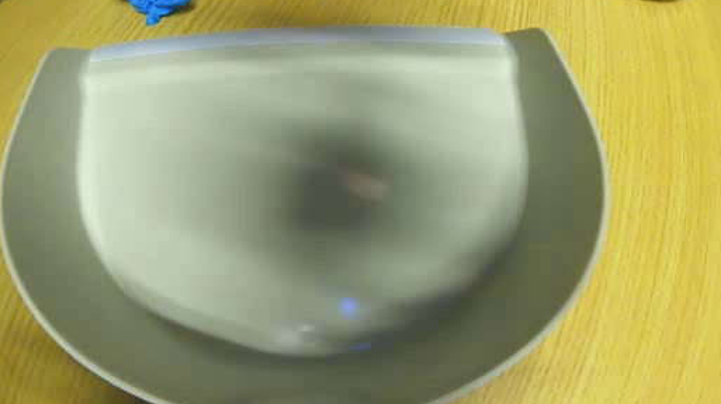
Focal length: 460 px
(1) How far away does the surface at (114, 226) sit from the point where this was shot? (Unit: centimetres) Format: JSON
Solution: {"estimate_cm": 15.3}
(2) 10 cm — is the grey dustpan near (305, 187) closer than that to the camera? Format: JSON
Solution: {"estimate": false}
(3) Say the depth of the surface at (617, 366). (Unit: centimetres) Format: JSON
Solution: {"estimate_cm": 15.4}
(4) The surface at (134, 39) is how far from the camera? (Unit: centimetres) Format: JSON
Solution: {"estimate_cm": 17.5}
(5) Estimate depth: the surface at (33, 251). (Unit: centimetres) Format: JSON
Solution: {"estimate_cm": 11.8}
